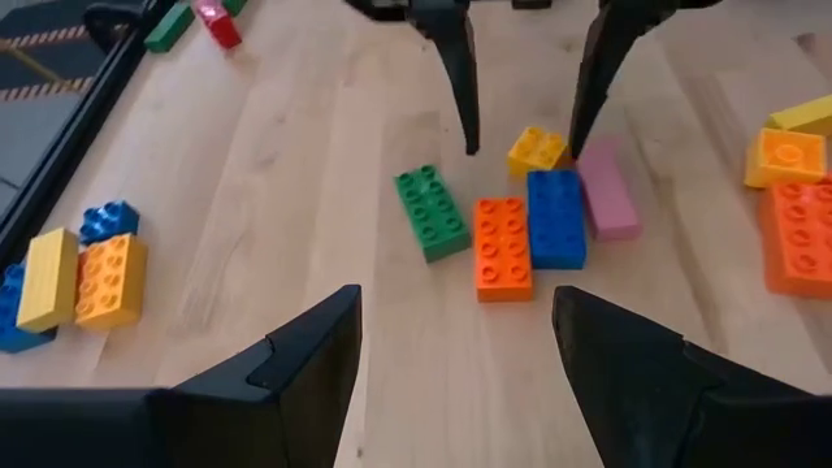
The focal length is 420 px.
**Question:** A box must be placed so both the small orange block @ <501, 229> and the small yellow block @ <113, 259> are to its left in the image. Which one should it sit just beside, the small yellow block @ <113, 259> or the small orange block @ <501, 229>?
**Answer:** the small orange block

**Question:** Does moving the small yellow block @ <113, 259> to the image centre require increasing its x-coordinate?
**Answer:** yes

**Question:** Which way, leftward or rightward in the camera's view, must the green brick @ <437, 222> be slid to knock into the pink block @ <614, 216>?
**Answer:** rightward

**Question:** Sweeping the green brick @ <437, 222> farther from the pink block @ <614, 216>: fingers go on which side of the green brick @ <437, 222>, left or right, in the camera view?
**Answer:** right

